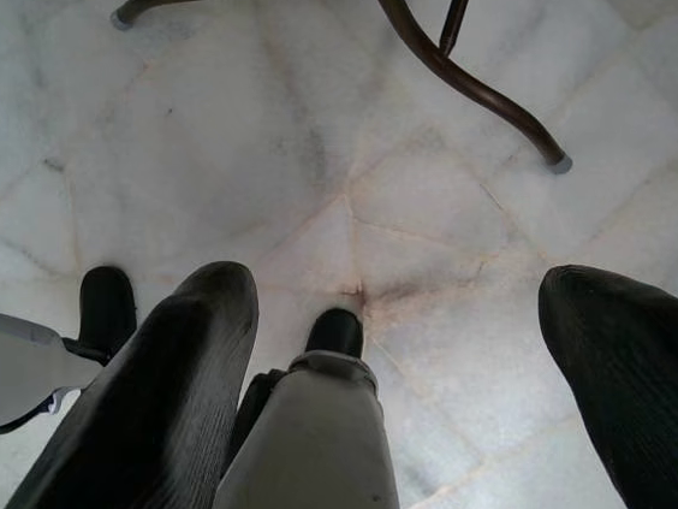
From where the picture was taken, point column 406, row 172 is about 646 mm away.
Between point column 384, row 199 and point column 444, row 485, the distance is 377 mm.
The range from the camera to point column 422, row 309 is 637 mm.
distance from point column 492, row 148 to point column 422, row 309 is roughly 233 mm
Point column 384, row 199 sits 645 mm from the camera.
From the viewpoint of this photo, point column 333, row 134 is 650 mm away.
